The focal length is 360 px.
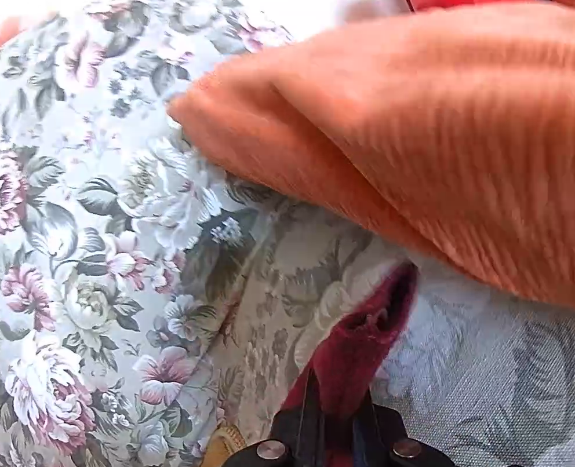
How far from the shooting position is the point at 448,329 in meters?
0.146

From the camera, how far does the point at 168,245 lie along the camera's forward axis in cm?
31.4

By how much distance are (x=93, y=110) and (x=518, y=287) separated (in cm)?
36.5

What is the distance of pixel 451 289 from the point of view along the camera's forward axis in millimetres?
155

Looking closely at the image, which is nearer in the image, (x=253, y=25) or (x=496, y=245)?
(x=496, y=245)

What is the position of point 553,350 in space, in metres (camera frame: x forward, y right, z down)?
(0.105, 0.102, 0.042)

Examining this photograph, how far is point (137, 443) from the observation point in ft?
0.947

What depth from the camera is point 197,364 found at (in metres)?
0.303

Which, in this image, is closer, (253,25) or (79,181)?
(79,181)

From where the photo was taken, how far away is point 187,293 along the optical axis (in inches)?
12.14

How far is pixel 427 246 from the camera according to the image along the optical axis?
0.100 metres

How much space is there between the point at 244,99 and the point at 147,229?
0.642 feet

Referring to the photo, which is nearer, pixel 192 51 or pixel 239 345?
pixel 239 345

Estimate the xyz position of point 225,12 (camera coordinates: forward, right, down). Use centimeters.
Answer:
(33.2, -7.2, -24.2)

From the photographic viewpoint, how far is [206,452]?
29.8cm

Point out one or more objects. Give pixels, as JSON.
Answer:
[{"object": "orange ribbed cushion", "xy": [557, 155]}]

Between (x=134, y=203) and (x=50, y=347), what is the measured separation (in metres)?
0.170

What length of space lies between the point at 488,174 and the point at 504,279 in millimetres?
34
